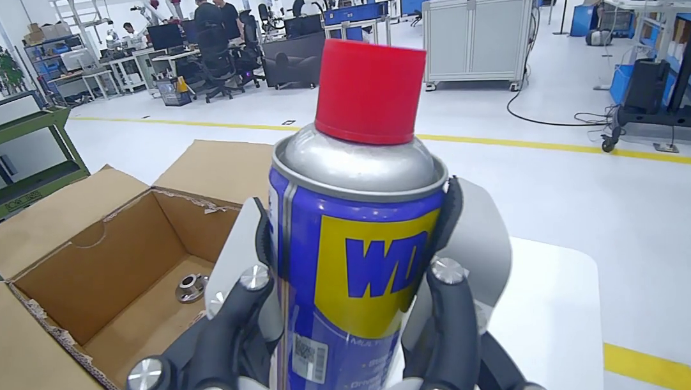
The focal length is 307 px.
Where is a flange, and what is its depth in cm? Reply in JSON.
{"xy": [190, 287], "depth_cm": 49.6}
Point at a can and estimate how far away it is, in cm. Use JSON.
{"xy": [359, 164], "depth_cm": 8.8}
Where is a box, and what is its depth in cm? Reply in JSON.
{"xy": [37, 375], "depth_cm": 24.7}
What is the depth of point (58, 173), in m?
1.538
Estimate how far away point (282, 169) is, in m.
0.093
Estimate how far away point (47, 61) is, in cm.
480.5
